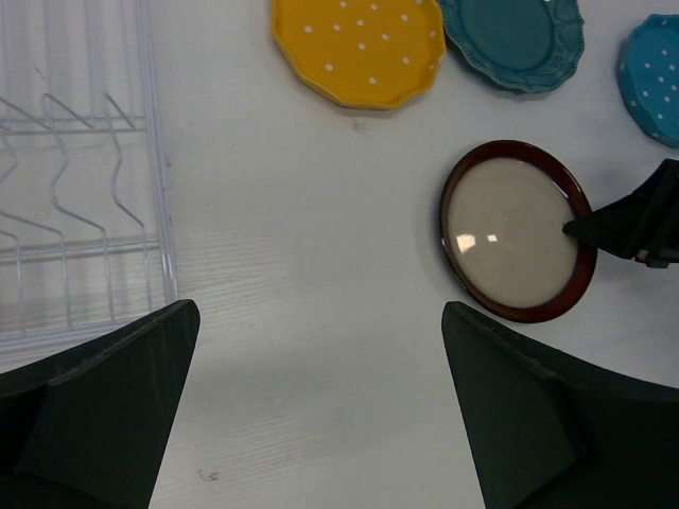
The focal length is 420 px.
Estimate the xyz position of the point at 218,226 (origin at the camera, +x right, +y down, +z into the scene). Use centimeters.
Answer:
(-10.7, -3.2, 37.9)

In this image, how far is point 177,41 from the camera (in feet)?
1.301

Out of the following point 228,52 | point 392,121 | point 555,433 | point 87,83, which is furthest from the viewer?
point 392,121

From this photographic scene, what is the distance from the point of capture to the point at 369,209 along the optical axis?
16.60 inches

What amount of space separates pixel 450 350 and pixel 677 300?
0.534 metres

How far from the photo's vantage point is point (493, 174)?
468mm

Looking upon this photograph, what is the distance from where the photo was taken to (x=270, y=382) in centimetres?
36.9

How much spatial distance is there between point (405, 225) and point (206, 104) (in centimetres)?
22.9

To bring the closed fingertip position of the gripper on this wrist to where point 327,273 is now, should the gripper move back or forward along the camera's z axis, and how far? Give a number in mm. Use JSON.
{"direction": "forward", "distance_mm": 250}

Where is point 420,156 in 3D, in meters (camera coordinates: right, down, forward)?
(0.092, -0.114, 0.447)

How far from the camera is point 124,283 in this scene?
0.351 metres

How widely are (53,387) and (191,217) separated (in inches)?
12.47

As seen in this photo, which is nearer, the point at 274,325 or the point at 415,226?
the point at 274,325

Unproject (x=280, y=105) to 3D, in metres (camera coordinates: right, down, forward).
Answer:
(-0.055, -0.156, 0.414)

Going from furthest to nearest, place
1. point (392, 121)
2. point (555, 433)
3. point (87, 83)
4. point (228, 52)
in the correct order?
1. point (392, 121)
2. point (228, 52)
3. point (87, 83)
4. point (555, 433)

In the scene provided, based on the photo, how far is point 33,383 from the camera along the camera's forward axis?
7.4 cm

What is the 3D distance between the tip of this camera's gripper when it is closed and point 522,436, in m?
0.079

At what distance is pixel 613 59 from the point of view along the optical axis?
55.1cm

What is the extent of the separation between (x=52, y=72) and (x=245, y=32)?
18.1cm

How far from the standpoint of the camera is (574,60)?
19.74 inches

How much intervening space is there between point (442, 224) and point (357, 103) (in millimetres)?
150

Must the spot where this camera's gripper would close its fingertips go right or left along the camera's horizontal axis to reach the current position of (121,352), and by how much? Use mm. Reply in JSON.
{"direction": "left", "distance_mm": 45}

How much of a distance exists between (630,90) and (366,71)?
365 mm

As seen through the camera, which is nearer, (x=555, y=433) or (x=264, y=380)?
(x=555, y=433)

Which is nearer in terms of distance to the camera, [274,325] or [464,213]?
[274,325]

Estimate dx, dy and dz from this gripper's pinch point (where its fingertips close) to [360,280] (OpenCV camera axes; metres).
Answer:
(0.030, 0.002, 0.257)

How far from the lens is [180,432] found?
1.129ft
